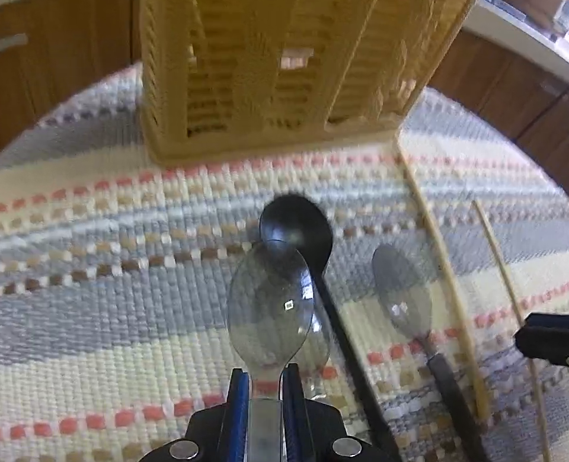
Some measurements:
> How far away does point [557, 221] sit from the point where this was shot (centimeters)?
27.3 centimeters
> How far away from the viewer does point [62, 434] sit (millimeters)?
110 millimeters
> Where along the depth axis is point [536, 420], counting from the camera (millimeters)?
158 millimeters
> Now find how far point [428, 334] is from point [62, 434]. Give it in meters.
0.179 meters
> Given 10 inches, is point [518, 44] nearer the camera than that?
No
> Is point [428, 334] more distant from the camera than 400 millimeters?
No
